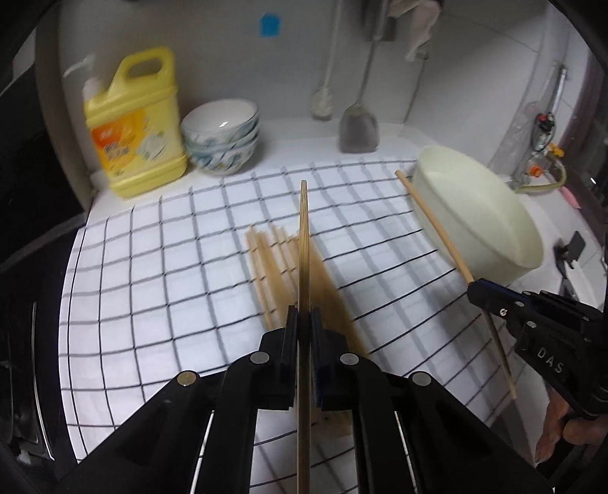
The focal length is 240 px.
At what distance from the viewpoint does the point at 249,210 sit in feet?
0.988

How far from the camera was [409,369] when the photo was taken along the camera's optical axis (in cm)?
19.7

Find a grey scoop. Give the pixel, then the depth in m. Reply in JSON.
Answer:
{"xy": [357, 131], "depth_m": 0.396}

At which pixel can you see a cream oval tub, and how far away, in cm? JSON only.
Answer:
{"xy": [479, 217], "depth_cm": 34.2}

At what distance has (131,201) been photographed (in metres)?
0.296

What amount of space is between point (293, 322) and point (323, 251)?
180 millimetres

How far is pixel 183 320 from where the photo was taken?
20.3 centimetres

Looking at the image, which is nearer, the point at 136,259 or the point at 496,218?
the point at 136,259

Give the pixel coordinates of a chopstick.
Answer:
(304, 236)

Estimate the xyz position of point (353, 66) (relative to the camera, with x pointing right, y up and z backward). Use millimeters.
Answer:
(100, 365, -361)

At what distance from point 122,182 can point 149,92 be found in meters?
0.142

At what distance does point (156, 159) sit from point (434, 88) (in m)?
0.613

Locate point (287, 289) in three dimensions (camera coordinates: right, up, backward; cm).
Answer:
(-1.6, -4.4, -23.8)

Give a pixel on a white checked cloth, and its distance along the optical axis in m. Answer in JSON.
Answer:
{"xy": [159, 266], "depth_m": 0.234}

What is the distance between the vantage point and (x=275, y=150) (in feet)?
1.353

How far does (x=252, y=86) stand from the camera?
1.090ft

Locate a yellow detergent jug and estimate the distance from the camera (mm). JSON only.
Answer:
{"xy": [136, 125], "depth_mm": 220}

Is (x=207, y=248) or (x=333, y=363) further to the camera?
(x=207, y=248)

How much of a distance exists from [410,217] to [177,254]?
13.07 inches

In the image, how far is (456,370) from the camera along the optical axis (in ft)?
0.638

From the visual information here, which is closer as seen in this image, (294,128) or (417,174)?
(417,174)

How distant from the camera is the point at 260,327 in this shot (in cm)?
21.1
